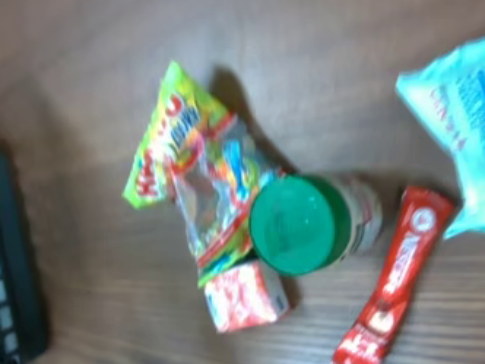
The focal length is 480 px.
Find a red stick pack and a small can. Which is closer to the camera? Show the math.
Red stick pack: pixel (361, 353), depth ≈ 35.7 cm
Small can: pixel (316, 215), depth ≈ 29.4 cm
Compare the depths: 29.4 < 35.7
Closer to the camera: small can
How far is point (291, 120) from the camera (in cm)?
39.6
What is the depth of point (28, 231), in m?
0.666
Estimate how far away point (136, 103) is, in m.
0.507
